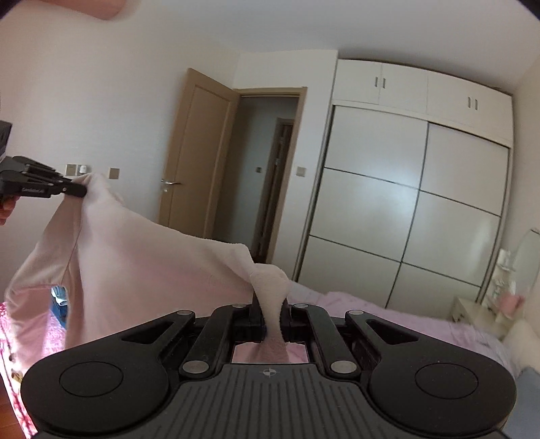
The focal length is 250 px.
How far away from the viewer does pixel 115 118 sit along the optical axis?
1497 mm

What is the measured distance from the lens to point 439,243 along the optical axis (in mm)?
1648

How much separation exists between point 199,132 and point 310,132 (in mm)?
1045

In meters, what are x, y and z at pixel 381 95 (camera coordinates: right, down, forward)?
(0.993, -1.206, 1.742)

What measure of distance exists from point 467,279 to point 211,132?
2.70 meters

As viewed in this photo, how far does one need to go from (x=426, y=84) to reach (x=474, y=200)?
104.7 centimetres

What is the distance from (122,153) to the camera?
164.8 centimetres

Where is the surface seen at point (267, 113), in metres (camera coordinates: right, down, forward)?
(0.008, -1.381, 2.600)

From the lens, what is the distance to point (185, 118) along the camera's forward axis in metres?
1.96

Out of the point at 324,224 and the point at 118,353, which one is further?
the point at 324,224

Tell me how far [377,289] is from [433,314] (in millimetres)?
575

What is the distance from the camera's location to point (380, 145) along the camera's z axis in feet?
6.00

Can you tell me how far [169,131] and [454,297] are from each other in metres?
2.85

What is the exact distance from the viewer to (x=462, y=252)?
5.053ft

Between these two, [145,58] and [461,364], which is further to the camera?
[145,58]

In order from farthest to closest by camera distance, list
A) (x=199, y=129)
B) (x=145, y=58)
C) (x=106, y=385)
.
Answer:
(x=199, y=129), (x=145, y=58), (x=106, y=385)

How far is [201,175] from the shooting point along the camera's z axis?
234.6cm

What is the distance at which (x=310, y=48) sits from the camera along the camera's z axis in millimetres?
2017

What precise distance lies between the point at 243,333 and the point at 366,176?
2.08m

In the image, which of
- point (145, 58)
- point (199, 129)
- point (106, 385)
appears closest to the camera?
point (106, 385)

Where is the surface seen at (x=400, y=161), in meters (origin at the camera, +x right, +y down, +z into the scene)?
(1.092, -0.592, 1.762)

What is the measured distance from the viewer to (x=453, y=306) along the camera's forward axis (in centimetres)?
157.7

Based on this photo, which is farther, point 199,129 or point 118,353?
point 199,129
